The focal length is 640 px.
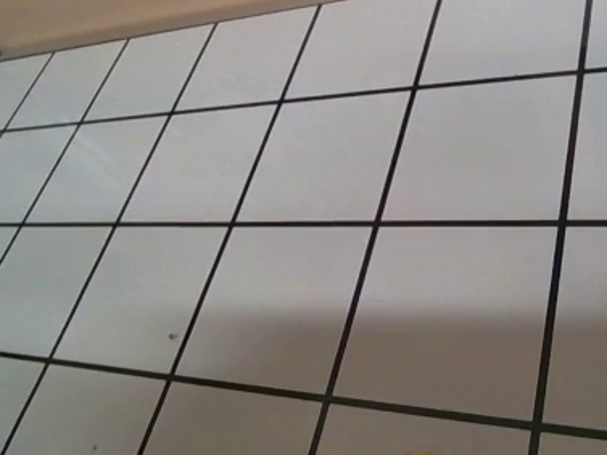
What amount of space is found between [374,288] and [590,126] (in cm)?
14.0

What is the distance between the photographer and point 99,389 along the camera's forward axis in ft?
1.235

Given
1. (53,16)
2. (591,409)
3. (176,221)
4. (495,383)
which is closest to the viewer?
(591,409)

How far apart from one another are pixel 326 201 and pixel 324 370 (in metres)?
0.106

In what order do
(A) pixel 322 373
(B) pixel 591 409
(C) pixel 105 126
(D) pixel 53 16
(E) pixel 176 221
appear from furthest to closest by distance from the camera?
(D) pixel 53 16 → (C) pixel 105 126 → (E) pixel 176 221 → (A) pixel 322 373 → (B) pixel 591 409

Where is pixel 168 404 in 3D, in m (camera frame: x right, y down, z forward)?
(-0.071, 0.095, 0.346)

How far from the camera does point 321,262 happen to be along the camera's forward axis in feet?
1.151

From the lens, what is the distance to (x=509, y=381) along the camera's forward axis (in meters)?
0.264

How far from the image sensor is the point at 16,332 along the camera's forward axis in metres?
0.440

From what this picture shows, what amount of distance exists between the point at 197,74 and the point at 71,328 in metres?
0.216

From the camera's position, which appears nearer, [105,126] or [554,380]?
[554,380]

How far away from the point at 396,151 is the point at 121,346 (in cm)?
19.8

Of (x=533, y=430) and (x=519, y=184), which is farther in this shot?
(x=519, y=184)

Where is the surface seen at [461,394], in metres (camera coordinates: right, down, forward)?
(0.069, 0.074, 0.271)

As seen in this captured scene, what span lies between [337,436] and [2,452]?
215mm

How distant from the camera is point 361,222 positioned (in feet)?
1.158

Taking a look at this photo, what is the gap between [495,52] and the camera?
1.239ft

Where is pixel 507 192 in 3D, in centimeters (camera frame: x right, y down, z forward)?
(10.5, -1.8, 31.8)

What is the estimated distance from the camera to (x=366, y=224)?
0.351m

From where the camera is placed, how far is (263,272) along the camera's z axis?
367 mm

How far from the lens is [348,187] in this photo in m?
0.373

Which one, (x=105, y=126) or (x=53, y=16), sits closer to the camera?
(x=105, y=126)

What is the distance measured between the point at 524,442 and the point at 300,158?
0.226 metres
